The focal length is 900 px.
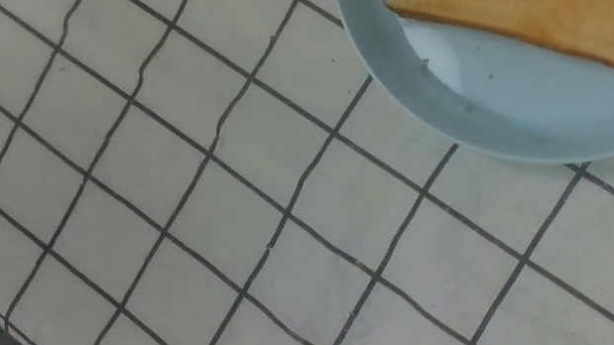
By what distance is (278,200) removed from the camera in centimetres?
39.0

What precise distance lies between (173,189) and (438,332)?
14.0 centimetres

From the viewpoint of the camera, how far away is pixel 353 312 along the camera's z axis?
0.369m

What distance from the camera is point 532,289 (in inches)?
13.20

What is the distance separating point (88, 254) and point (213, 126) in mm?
86

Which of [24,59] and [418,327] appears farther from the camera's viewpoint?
[24,59]

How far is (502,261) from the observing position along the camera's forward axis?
0.342 m

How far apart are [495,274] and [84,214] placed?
199mm

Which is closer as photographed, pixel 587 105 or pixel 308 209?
pixel 587 105

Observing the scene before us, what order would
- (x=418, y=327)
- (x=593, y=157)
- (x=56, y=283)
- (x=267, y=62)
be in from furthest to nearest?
1. (x=56, y=283)
2. (x=267, y=62)
3. (x=418, y=327)
4. (x=593, y=157)

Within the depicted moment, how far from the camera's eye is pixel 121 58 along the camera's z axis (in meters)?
0.435

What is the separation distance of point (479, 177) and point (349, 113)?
63mm

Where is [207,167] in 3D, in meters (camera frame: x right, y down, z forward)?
(-0.043, -0.002, 0.408)

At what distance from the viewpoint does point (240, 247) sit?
39.7 cm

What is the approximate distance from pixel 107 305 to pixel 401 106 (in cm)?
17.1

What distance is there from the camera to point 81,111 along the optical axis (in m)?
0.443

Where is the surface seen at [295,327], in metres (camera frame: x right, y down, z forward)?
(-0.005, 0.065, 0.381)

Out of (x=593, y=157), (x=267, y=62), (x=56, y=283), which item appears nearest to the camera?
(x=593, y=157)

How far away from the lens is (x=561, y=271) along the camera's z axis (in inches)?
13.03

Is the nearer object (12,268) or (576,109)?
(576,109)

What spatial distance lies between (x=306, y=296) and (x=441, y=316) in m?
0.061

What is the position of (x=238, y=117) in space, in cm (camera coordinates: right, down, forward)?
(-2.9, -2.4, 40.4)

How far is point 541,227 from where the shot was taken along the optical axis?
336 millimetres
